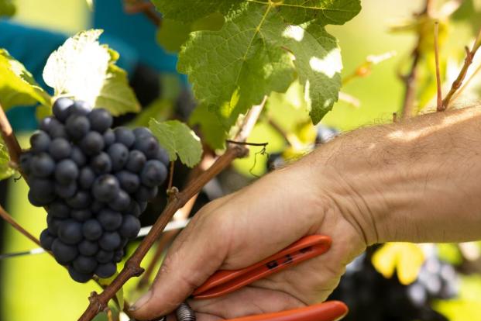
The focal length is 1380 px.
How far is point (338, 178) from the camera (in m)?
1.045
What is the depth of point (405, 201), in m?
1.060
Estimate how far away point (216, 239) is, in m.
0.985
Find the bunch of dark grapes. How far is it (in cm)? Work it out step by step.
Pixel: (91, 184)
Edge pixels: (90, 106), (93, 275)
Size in the image = sqrt((93 - 90)**2 + (275 - 106)**2) = 169 px
Actual size ~ 10.9 cm
Depth = focal length * actual size / size in the image = 1380 * 10.9 / 169 = 89.0 cm
